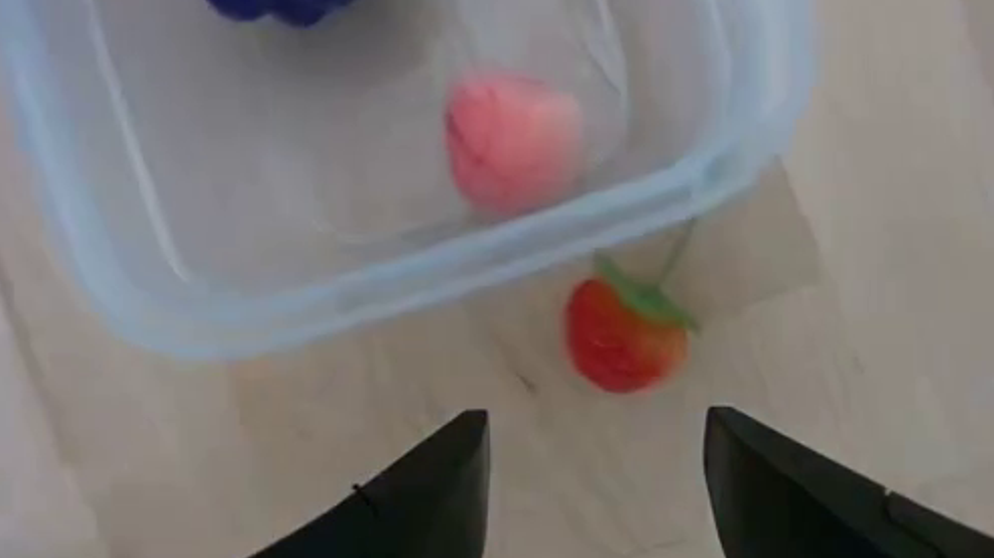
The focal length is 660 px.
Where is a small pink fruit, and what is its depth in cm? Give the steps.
Position in the image: (515, 121)
Opposite edges: (514, 75), (514, 214)
Span in pixels = 214 - 75 = 139 px
True span: about 2.6 cm
Depth = focal length * true span / span in pixels = 660 * 2.6 / 139 = 12.3 cm
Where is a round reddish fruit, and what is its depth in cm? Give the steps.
Position in the image: (626, 347)
Opposite edges: (566, 314), (670, 371)
Span in pixels = sqrt((670 - 566)^2 + (371 - 314)^2) = 119 px
True span: about 2.5 cm
Depth = focal length * true span / span in pixels = 660 * 2.5 / 119 = 13.9 cm
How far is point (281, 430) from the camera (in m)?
0.156
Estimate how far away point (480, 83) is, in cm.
12.1
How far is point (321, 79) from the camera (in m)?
0.151
